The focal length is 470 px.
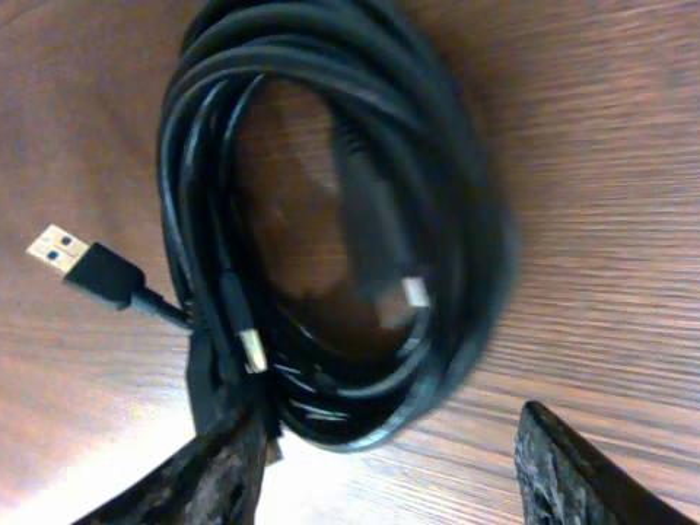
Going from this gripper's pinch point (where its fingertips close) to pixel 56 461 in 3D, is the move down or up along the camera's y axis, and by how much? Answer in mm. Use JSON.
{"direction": "down", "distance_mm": 119}

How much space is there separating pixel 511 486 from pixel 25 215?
275 millimetres

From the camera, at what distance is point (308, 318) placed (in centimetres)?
16.9

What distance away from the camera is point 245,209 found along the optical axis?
0.555ft

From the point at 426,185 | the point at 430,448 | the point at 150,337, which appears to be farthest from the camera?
the point at 150,337

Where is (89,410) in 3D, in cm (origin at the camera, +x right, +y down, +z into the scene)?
(-16.3, 9.3, 31.2)

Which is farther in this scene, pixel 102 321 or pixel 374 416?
pixel 102 321

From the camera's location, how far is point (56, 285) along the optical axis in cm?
27.7

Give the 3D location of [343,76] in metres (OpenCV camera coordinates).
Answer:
(-0.001, -0.039, 0.099)

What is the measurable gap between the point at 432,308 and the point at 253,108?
0.288 feet

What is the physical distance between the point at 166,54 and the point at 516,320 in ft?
0.476

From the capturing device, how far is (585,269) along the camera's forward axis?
0.111 metres

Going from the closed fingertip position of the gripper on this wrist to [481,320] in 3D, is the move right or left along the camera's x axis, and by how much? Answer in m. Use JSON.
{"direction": "right", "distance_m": 0.026}

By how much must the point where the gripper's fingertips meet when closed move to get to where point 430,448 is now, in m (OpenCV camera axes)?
(0.020, 0.029, 0.064)

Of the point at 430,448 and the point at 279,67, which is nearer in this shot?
the point at 279,67

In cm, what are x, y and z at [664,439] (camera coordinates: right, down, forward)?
(7.9, 4.5, 11.3)

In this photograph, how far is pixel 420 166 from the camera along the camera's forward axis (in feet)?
0.333

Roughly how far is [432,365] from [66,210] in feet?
0.684

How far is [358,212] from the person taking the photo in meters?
0.139

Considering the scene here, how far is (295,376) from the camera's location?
153 millimetres

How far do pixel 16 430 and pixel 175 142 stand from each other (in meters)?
0.391

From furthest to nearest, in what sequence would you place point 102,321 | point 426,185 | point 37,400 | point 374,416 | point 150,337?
point 37,400 > point 102,321 > point 150,337 > point 374,416 > point 426,185

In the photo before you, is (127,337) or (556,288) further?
(127,337)

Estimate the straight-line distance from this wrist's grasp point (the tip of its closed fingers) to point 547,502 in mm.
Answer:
32

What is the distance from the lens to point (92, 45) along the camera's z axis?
189mm

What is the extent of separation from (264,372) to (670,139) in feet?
0.409

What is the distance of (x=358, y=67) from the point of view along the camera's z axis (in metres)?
0.099
